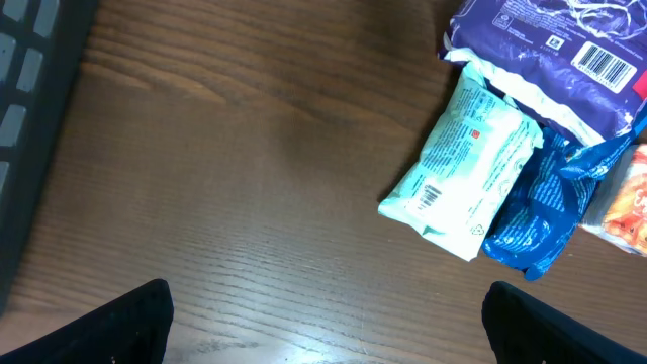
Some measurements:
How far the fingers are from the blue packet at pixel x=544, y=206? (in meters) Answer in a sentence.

The blue packet at pixel x=544, y=206 sits 0.216 meters from the gripper's fingertips.

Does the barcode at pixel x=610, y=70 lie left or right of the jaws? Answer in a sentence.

From the hand's current position, the barcode at pixel x=610, y=70 is to the right.

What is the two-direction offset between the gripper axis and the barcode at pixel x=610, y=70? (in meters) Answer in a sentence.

The alignment correction needed for the barcode at pixel x=610, y=70 in the gripper's own frame is 0.191 meters to the right and 0.044 meters up.

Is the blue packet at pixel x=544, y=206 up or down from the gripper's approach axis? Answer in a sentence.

For pointing at the blue packet at pixel x=544, y=206, the required vertical shift in the gripper frame is down.

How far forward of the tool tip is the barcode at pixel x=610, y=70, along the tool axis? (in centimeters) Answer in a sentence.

Moving straight along its axis, the tool tip reaches the level of the barcode at pixel x=610, y=70 after 15.9 centimeters.

